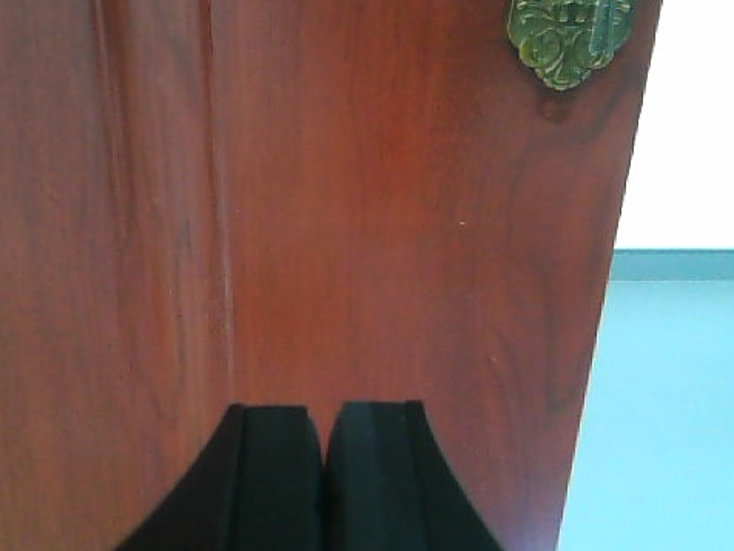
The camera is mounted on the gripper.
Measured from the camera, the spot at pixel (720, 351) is 242.0 centimetres away.
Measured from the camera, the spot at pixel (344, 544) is 7.7 centimetres away.
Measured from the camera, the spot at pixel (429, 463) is 9.3 centimetres away.
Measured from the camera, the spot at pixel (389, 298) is 50.4 centimetres away.
